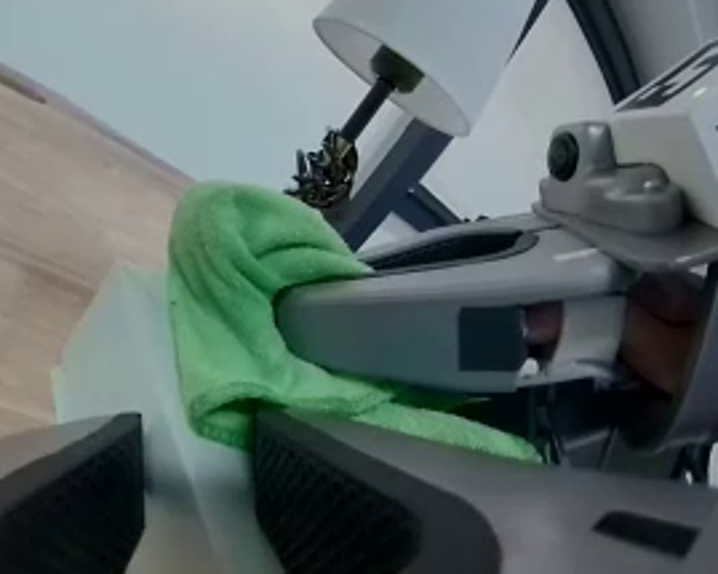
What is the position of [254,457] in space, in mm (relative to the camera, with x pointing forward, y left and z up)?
(120, 29, -53)

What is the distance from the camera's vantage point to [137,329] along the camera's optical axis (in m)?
0.119

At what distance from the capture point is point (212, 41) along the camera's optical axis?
662 millimetres

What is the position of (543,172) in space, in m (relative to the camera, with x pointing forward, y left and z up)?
(1.352, -0.619, 0.351)

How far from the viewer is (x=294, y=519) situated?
102 millimetres

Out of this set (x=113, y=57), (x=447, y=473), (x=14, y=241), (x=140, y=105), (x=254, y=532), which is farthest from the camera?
(x=140, y=105)

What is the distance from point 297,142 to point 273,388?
0.862 metres

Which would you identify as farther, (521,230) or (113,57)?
(113,57)

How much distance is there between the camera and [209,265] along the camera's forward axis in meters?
0.121

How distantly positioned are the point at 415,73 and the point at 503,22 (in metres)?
0.078

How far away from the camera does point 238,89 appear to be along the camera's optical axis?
2.454 feet

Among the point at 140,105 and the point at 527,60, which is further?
the point at 527,60

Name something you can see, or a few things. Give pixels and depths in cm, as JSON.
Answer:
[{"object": "cloth", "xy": [249, 300], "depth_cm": 12.6}]

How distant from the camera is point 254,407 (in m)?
0.112

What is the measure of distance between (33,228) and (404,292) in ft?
0.648

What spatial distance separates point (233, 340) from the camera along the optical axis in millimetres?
121

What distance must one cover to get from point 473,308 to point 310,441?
0.055m

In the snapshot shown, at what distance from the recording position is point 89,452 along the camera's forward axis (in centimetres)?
8.0
